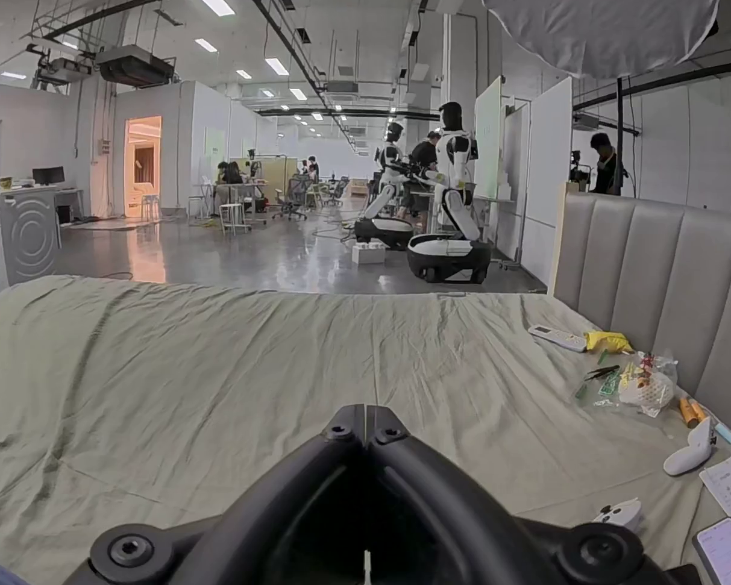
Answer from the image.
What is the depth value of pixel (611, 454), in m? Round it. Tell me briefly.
0.4 metres or so.

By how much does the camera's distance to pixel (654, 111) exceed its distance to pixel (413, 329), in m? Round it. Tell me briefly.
By about 3.9 metres.

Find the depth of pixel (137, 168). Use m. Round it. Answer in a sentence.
I'd estimate 6.1 metres.

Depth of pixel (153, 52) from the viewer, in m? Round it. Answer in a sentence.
Its depth is about 5.2 metres.

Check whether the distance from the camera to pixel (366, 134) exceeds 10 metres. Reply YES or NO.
NO

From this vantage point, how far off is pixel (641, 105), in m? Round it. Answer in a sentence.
It's about 5.0 metres away.

